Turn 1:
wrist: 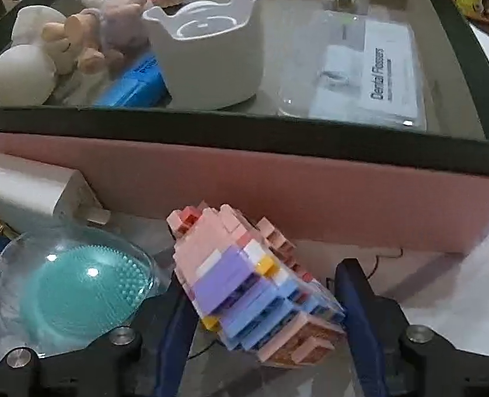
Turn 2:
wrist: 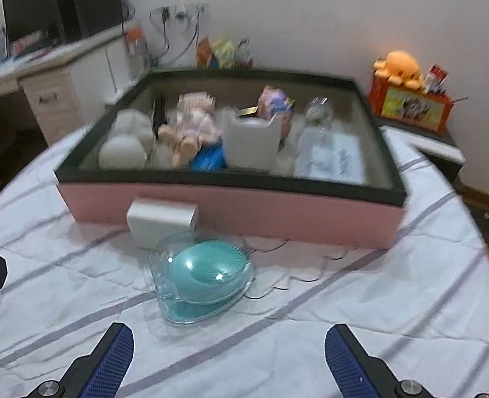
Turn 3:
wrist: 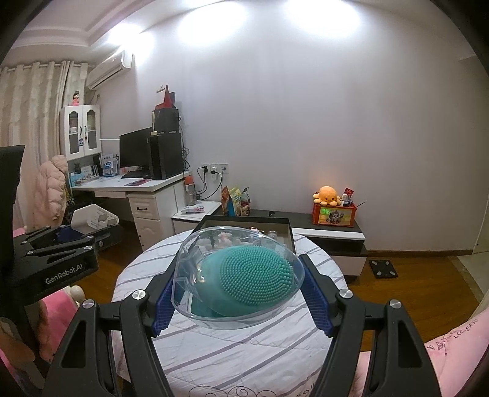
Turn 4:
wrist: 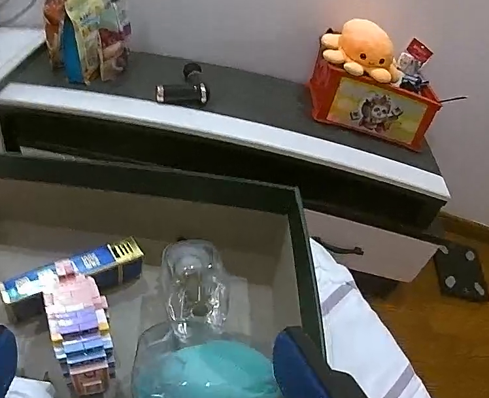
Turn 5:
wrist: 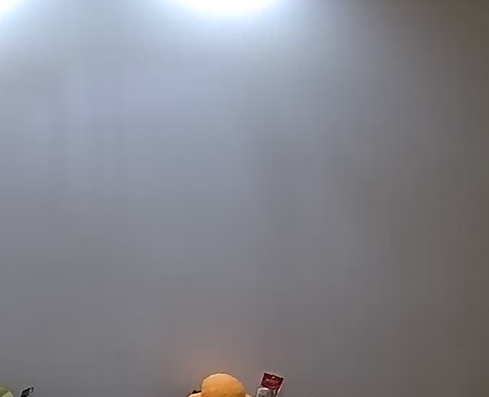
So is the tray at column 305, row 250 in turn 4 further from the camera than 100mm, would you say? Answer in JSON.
{"answer": true}
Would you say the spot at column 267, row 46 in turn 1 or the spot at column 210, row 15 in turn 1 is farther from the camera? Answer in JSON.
{"answer": "spot at column 267, row 46 in turn 1"}
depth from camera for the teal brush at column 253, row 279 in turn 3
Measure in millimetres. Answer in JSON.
{"answer_mm": 88}
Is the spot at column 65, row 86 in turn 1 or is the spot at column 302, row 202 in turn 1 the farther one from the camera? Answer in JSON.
{"answer": "spot at column 65, row 86 in turn 1"}
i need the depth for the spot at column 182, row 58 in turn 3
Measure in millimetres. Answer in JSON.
{"answer_mm": 1283}
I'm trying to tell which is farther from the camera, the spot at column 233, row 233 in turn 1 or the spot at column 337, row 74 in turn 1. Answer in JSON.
{"answer": "spot at column 337, row 74 in turn 1"}
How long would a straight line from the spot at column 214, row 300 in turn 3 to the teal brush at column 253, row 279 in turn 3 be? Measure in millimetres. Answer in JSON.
{"answer_mm": 22}
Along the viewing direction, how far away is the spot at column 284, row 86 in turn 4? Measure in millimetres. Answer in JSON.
{"answer_mm": 1128}
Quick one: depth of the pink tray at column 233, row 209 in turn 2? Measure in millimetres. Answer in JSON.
{"answer_mm": 214}
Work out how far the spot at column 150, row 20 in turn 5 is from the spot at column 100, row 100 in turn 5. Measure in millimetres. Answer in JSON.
{"answer_mm": 416}
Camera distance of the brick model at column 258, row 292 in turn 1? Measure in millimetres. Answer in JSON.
{"answer_mm": 82}
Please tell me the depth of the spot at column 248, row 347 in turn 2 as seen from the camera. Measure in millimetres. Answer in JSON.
{"answer_mm": 164}
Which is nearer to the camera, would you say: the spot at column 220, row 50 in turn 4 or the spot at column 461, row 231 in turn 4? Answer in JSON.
{"answer": "spot at column 220, row 50 in turn 4"}
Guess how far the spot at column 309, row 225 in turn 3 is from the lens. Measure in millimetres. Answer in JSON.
{"answer_mm": 1300}
